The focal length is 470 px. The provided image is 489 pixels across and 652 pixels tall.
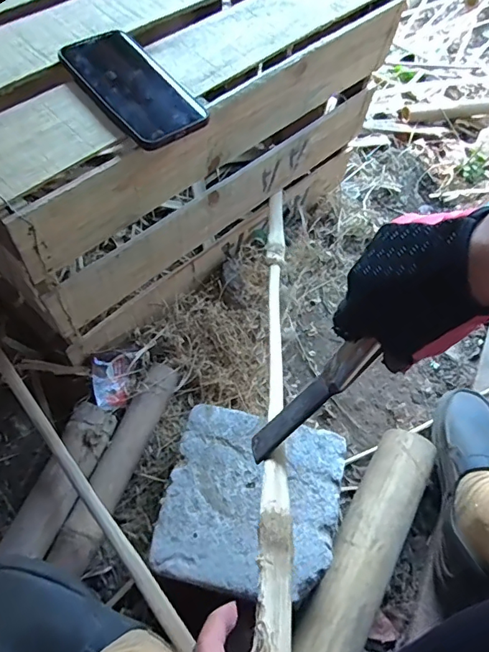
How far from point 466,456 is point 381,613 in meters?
0.217

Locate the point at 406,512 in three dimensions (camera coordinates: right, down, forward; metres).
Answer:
(0.196, 0.226, 0.574)

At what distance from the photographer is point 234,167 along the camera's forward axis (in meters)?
0.944

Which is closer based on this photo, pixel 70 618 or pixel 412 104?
pixel 70 618

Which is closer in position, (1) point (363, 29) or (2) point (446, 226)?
(2) point (446, 226)

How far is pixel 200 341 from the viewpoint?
70.8 centimetres

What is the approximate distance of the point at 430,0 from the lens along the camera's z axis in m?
1.297

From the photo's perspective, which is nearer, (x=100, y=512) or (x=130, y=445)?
(x=100, y=512)

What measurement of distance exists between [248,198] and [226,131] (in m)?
0.145

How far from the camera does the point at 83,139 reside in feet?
1.441

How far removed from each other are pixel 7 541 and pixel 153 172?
435mm

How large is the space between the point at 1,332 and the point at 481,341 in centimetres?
75.2

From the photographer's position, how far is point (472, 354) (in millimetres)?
773

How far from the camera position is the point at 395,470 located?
0.585 meters

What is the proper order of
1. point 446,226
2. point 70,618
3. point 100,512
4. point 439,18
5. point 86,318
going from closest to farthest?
point 446,226 < point 70,618 < point 100,512 < point 86,318 < point 439,18

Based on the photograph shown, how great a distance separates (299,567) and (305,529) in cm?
3.9

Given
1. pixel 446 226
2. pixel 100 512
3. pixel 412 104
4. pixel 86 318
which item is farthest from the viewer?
pixel 412 104

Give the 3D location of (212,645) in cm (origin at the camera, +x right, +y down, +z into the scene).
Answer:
(-1.8, 17.9, 26.6)

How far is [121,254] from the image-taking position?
0.552m

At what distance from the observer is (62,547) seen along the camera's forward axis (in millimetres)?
540

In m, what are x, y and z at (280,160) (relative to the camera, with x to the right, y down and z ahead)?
(0.052, -0.235, 0.677)

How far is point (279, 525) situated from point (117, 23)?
1.770 ft

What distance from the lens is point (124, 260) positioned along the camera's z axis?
1.837 feet
